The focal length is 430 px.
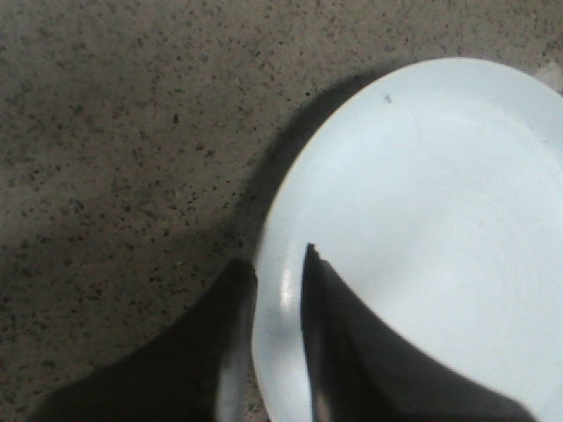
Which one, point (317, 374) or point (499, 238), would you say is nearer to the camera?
point (317, 374)

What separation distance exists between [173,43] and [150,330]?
0.351 feet

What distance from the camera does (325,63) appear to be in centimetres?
18.5

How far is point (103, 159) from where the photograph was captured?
6.07 inches

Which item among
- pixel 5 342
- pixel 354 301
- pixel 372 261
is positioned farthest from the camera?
pixel 372 261

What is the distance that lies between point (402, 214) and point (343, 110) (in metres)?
0.052

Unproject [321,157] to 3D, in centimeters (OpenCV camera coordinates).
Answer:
(1.5, -1.3, 16.6)

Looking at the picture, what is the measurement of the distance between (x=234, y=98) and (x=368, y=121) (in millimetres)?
55

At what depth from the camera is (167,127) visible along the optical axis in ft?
0.532

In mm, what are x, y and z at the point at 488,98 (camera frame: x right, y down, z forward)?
(90, -41, 190)

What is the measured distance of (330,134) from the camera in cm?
16.5

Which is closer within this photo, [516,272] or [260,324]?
[260,324]

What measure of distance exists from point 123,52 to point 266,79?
0.180 feet

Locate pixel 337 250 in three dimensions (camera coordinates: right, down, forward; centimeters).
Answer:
(2.2, 2.3, 17.0)

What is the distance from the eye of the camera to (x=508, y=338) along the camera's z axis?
0.188 metres

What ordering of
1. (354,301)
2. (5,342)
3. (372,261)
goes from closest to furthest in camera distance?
(354,301)
(5,342)
(372,261)

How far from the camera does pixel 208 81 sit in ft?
0.556

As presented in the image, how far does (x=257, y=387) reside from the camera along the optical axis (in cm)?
15.8

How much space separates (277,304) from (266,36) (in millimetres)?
108

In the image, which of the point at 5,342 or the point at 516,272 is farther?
the point at 516,272

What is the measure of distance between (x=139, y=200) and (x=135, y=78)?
4.6 centimetres

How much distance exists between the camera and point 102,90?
0.158 meters

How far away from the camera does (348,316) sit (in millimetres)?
91
